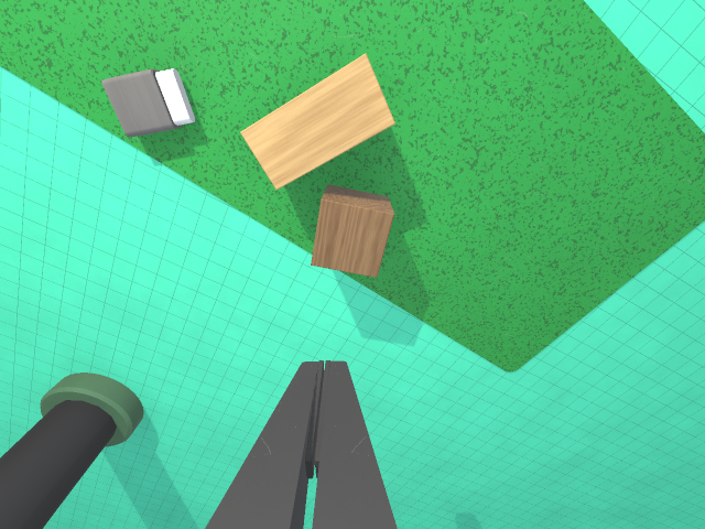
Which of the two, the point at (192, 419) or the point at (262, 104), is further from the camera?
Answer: point at (192, 419)
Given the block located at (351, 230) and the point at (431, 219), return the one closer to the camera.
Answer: block located at (351, 230)
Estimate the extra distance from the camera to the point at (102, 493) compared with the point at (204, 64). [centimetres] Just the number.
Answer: 22
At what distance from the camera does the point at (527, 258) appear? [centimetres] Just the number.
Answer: 24
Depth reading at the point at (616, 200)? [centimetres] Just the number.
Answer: 22
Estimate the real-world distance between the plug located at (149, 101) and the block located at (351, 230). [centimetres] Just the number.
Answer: 15
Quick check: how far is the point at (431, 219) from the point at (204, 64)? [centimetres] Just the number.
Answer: 18
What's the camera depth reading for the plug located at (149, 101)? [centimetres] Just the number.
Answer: 19
